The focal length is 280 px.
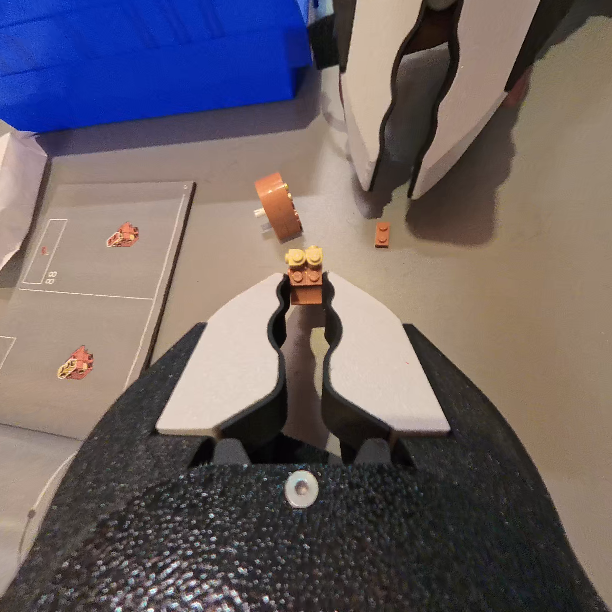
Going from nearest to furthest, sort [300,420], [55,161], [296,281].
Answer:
[296,281] → [300,420] → [55,161]

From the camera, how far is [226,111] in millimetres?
228

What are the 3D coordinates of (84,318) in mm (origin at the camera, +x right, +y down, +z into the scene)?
(-152, 8, 191)

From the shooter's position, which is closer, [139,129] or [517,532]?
[517,532]

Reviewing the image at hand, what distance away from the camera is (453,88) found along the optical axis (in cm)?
12.0

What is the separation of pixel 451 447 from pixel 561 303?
0.455ft

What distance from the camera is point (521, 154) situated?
17.3 cm

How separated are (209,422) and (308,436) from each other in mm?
99

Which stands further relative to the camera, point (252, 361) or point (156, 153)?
point (156, 153)

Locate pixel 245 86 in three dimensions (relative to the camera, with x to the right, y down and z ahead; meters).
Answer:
(-0.046, -0.166, 0.206)

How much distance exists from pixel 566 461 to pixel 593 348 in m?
0.056

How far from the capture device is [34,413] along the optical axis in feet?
0.572

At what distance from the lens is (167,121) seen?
23.6 centimetres

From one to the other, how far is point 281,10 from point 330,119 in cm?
6.7

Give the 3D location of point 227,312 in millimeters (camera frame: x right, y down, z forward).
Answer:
(-28, 2, 99)

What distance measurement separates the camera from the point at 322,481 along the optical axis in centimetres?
5.1

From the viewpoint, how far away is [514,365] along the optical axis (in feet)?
0.468

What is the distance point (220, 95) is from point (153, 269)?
14.7 cm

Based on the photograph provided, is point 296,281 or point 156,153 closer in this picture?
point 296,281

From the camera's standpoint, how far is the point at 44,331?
0.193m

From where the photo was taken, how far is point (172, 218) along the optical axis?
0.203 metres

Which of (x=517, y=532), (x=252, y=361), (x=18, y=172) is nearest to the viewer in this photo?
(x=517, y=532)

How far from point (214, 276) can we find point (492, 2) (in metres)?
0.184
